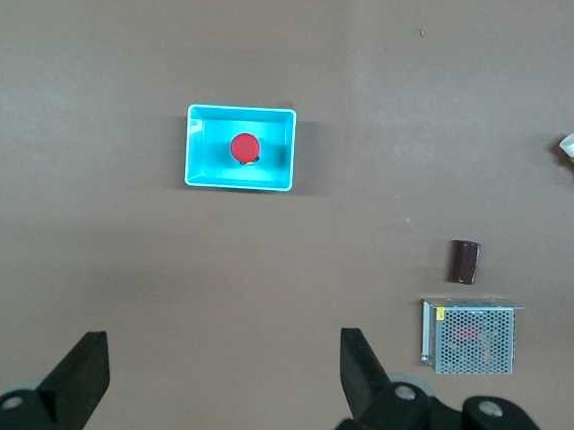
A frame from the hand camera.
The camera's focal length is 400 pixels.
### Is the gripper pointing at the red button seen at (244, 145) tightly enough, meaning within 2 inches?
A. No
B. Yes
A. No

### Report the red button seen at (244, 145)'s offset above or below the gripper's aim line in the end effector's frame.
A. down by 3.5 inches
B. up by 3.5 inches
B. up by 3.5 inches

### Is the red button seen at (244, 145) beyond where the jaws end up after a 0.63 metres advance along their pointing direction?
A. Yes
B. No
B. No

